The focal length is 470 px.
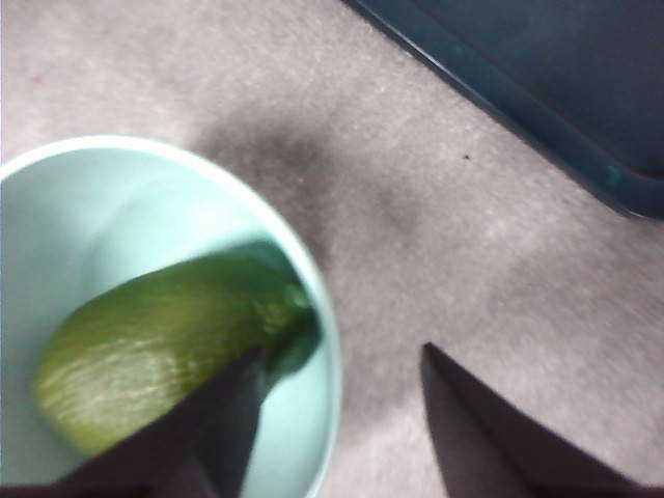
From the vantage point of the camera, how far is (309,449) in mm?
125

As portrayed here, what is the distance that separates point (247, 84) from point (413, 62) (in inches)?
2.27

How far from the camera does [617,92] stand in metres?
0.14

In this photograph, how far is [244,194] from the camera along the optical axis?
10.9 cm

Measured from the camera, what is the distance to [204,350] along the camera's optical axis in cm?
11.8

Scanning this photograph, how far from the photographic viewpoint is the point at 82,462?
0.492 feet

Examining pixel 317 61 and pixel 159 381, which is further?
pixel 317 61

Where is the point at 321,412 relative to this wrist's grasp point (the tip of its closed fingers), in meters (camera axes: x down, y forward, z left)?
(0.015, 0.002, 0.006)

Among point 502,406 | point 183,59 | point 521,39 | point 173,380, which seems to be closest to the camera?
point 502,406

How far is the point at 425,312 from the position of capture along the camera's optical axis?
0.16 m

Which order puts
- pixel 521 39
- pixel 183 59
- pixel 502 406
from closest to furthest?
pixel 502 406
pixel 521 39
pixel 183 59

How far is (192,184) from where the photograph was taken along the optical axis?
13.8cm

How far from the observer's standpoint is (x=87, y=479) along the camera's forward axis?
0.223 feet

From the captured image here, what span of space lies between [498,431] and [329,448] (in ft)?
0.15

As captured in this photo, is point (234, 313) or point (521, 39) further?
point (521, 39)

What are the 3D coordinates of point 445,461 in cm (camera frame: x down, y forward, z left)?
(4.6, 10.2, -2.3)

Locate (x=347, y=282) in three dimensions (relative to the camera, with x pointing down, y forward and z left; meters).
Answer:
(0.012, 0.164, -0.002)

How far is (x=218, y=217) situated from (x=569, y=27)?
124mm

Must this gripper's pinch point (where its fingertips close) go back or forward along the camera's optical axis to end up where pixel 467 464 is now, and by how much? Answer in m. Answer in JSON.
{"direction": "back", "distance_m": 0.035}

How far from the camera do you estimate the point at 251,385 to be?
0.11 meters

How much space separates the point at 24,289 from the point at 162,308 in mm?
59

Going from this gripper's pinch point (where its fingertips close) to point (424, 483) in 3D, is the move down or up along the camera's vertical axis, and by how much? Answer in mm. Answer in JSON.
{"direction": "down", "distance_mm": 54}

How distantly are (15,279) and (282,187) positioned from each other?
0.289ft

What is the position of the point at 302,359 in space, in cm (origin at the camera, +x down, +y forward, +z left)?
(3.3, 13.7, 1.1)

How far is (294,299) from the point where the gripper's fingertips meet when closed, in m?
0.02

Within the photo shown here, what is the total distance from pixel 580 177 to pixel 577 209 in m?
0.01
